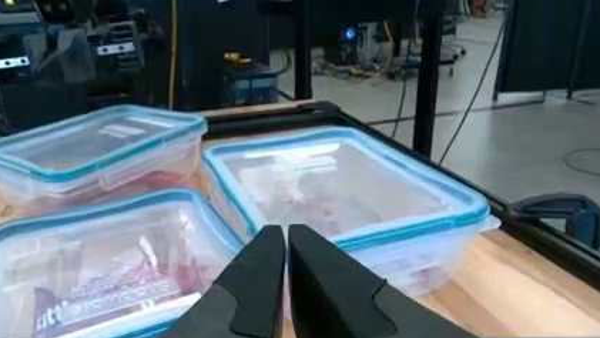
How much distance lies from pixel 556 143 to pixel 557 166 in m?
0.412

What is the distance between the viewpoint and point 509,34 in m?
3.631

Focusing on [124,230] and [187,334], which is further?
[124,230]

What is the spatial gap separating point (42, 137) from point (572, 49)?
4057mm

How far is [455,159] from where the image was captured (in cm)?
280.2

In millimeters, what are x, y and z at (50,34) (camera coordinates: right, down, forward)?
(-291, -157, 507)

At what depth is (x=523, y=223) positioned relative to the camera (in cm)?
46.9

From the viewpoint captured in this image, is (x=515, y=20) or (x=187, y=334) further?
(x=515, y=20)

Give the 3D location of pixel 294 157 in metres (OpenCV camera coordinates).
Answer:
(-0.008, -0.012, 0.483)

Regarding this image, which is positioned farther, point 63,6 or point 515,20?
point 515,20

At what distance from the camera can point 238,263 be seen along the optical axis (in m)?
0.083

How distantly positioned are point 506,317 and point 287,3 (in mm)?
1401

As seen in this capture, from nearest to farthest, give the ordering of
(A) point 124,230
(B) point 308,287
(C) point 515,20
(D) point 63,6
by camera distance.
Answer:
1. (B) point 308,287
2. (A) point 124,230
3. (D) point 63,6
4. (C) point 515,20

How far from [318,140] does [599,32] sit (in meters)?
3.986

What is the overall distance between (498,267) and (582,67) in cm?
399.9

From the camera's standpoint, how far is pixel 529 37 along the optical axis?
3625 mm

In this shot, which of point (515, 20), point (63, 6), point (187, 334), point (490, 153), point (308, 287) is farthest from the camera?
point (515, 20)

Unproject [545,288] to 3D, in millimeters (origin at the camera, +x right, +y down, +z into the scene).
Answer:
(190, 94, 387)

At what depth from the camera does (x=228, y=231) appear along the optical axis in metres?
0.329

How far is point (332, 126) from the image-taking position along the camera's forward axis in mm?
832

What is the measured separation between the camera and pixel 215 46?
218.9cm

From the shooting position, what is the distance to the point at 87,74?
1.652ft

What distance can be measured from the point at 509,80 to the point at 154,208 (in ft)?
12.551
